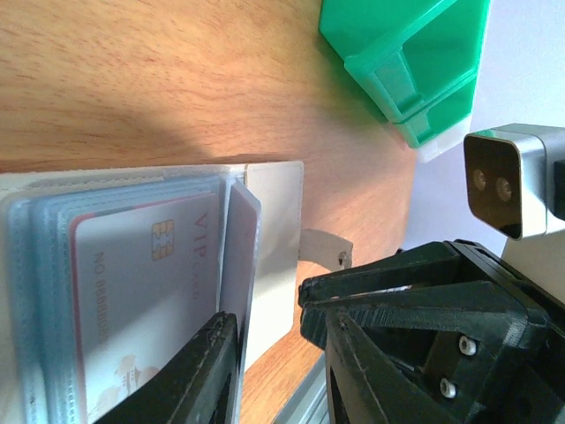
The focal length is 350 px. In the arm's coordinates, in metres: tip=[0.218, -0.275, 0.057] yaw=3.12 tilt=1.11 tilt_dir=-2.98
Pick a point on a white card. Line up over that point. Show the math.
White card: pixel (146, 291)
Spot straight below the gripper: (182, 299)
Error right in the picture ≈ -0.013 m
Error up in the picture ≈ 0.010 m
Picture right, in the arm's axes = (cos(yaw), sin(yaw)) = (cos(3.12), sin(3.12)) = (-1.000, 0.022)
Picture up, in the arm's axes = (-sin(yaw), cos(yaw)) = (-0.022, -1.000)
Move = error right × picture right + error up × picture up = -0.013 × (-1.000, 0.022) + 0.010 × (-0.022, -1.000) = (0.013, -0.010) m
New position = tip + move = (0.218, -0.275) + (0.013, -0.010) = (0.231, -0.285) m
Distance to move = √(0.013² + (-0.010)²) = 0.016 m
Lined up to begin with (within 0.02 m)? 0.016 < 0.02, so yes
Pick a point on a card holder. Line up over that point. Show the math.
Card holder: pixel (275, 208)
Spot straight below the gripper: (182, 299)
Error right in the picture ≈ 0.073 m
Error up in the picture ≈ 0.012 m
Picture right, in the arm's axes = (cos(yaw), sin(yaw)) = (cos(3.12), sin(3.12)) = (-1.000, 0.022)
Picture up, in the arm's axes = (-sin(yaw), cos(yaw)) = (-0.022, -1.000)
Move = error right × picture right + error up × picture up = 0.073 × (-1.000, 0.022) + 0.012 × (-0.022, -1.000) = (-0.073, -0.010) m
New position = tip + move = (0.218, -0.275) + (-0.073, -0.010) = (0.145, -0.285) m
Distance to move = √((-0.073)² + (-0.010)²) = 0.074 m
Lined up to begin with (within 0.02 m)? 0.074 ≥ 0.02, so no
